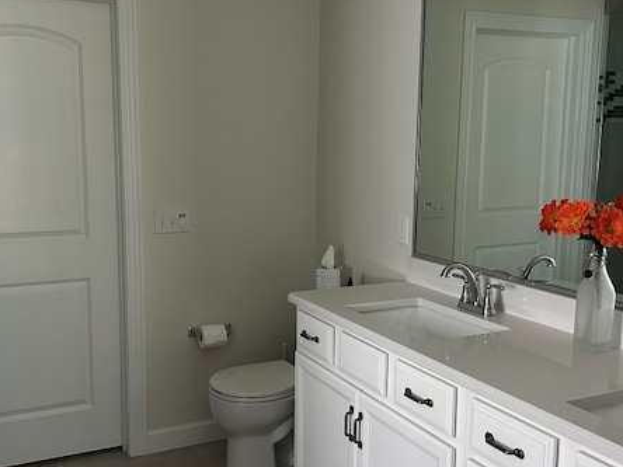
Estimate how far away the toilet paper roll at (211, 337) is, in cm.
311.7
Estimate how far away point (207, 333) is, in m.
3.16
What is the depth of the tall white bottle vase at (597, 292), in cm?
178.4
